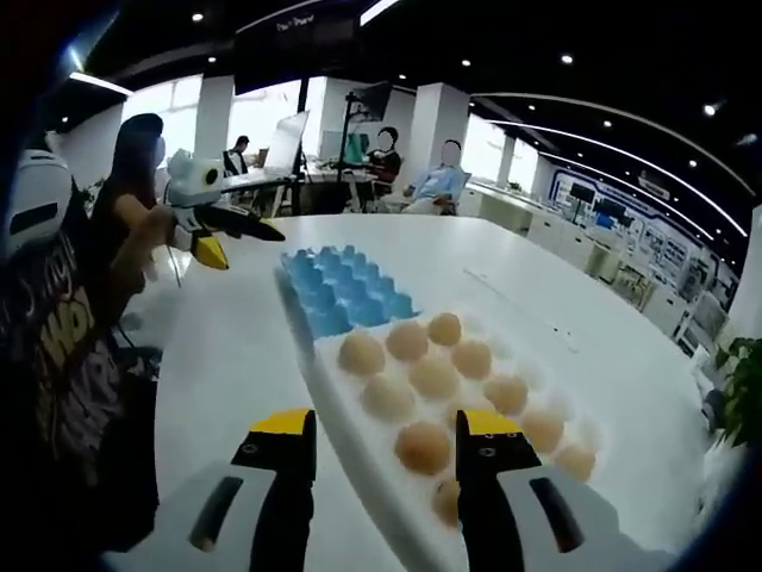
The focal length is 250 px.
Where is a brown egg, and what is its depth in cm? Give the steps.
Pixel: (406, 340)
Edges: (394, 356), (421, 328)
Span in the image = √((421 - 394)² + (356 - 328)²) = 39 px
Physical span ≈ 4.0 cm
Distance from the camera = focal length · physical span / span in the image = 250 · 4.0 / 39 = 25.6 cm
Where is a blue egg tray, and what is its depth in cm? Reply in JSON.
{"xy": [342, 288], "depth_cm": 34.0}
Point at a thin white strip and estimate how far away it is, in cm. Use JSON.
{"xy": [501, 122], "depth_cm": 472.8}
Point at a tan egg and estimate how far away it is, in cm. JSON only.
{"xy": [422, 447], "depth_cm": 15.2}
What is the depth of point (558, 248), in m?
2.152
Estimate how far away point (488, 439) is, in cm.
7.6
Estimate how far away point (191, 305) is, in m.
0.298
